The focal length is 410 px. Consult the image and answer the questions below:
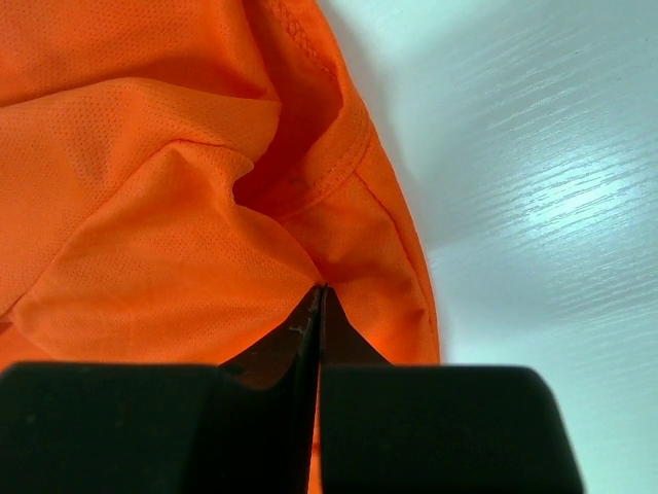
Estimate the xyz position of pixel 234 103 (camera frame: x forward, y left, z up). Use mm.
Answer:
(124, 32, 43)

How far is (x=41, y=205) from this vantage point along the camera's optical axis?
5.97 inches

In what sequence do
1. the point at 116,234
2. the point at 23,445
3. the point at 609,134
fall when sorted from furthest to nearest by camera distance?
the point at 116,234 > the point at 609,134 > the point at 23,445

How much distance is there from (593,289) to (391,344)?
0.078 meters

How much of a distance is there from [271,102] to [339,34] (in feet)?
0.096

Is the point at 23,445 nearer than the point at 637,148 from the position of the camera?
Yes

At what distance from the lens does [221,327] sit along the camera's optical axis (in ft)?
0.532

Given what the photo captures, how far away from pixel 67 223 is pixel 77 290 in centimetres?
2.9

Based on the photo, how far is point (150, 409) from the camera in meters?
0.032

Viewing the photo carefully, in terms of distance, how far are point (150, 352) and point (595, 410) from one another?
19.7 centimetres

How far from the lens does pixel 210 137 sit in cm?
12.3

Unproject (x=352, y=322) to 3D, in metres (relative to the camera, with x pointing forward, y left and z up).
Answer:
(0.156, -0.005, -0.030)

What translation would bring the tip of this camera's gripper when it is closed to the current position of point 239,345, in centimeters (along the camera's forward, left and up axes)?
(1.6, 3.5, -2.2)

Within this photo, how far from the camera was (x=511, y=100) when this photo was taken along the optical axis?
124 millimetres

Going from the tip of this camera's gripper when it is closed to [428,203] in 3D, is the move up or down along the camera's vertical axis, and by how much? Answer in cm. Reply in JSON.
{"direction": "up", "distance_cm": 3.3}

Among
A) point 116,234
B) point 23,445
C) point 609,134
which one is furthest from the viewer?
point 116,234

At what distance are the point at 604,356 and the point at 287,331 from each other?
0.137 metres

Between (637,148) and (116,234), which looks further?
(116,234)

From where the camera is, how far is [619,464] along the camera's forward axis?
18.8cm

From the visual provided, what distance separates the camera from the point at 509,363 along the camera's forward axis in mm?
171

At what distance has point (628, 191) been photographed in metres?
0.131

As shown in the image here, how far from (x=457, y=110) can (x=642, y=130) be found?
5.6cm

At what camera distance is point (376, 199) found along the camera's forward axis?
0.135 m

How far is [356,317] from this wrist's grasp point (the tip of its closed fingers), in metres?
0.017

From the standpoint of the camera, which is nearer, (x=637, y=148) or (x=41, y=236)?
(x=637, y=148)

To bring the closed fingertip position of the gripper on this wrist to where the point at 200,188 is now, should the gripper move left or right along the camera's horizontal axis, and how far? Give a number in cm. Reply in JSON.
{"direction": "left", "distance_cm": 4.1}

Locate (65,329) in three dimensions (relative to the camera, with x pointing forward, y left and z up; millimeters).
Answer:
(178, 122, -38)
